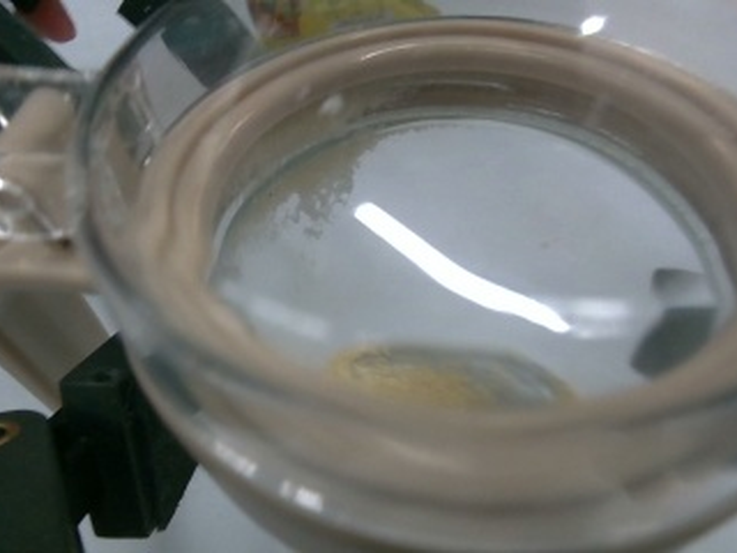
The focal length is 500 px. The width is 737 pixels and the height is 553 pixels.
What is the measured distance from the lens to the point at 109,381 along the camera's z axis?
0.230ft

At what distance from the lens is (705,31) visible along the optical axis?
248 mm

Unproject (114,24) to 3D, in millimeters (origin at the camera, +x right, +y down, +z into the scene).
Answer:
(-157, -157, 320)

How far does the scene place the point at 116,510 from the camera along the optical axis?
7.3cm

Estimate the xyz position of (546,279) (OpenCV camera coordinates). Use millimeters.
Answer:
(60, 1, 164)

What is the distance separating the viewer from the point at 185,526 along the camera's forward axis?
0.422 feet

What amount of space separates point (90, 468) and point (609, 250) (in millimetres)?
159

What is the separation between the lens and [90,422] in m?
0.069

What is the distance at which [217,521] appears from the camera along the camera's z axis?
12.8cm

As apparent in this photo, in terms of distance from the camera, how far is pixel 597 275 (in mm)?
163

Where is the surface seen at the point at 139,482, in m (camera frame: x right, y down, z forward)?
(-0.032, 0.029, 0.072)

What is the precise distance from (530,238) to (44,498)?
0.156m

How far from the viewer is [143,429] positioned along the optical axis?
0.237 ft

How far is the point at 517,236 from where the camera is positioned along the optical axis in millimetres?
176
